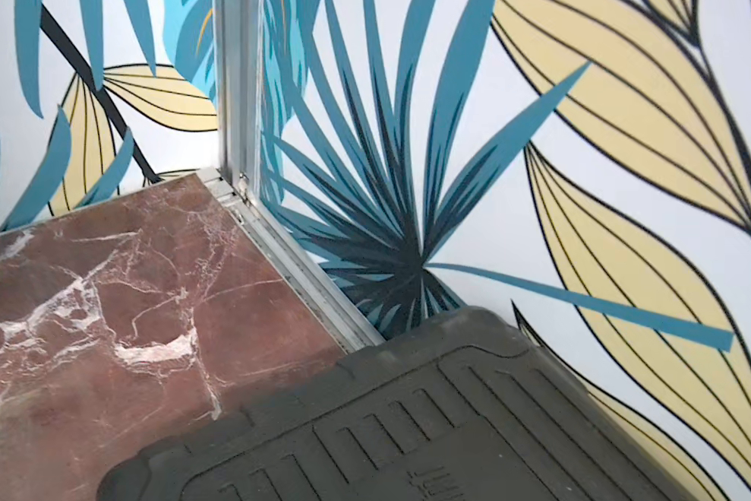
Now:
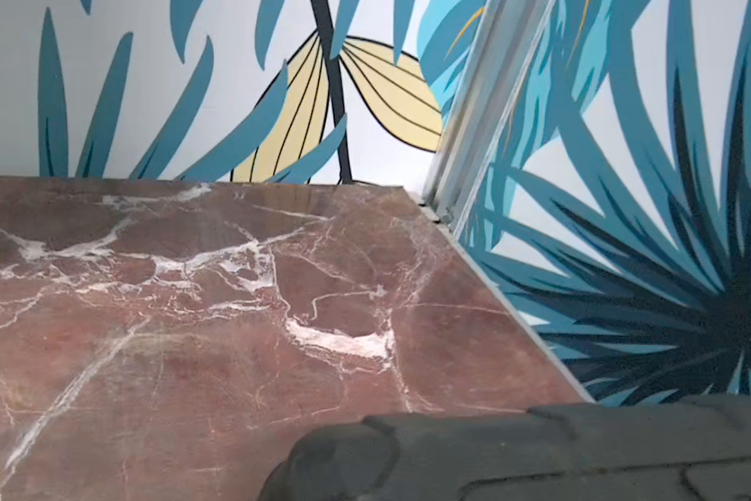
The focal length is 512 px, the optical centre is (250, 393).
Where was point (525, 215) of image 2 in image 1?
[293, 176]
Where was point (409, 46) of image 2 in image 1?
[161, 58]
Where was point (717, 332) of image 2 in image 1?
[408, 264]
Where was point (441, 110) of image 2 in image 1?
[209, 97]
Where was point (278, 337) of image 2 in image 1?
[110, 365]
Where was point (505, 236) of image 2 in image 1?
[286, 193]
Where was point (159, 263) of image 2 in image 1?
[6, 329]
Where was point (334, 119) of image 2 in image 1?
[120, 135]
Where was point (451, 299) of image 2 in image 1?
[238, 281]
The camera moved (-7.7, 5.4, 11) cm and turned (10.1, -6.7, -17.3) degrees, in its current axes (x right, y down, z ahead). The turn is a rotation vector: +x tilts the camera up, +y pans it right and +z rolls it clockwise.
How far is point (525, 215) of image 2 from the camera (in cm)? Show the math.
Same point in image 1: (293, 176)
Lens distortion: small, but non-square pixels can throw off triangulation
Depth by eye ~ 41.9 cm
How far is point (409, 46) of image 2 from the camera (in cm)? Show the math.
Same point in image 1: (161, 58)
Lens distortion: small, but non-square pixels can throw off triangulation
Depth by eye ~ 41.6 cm
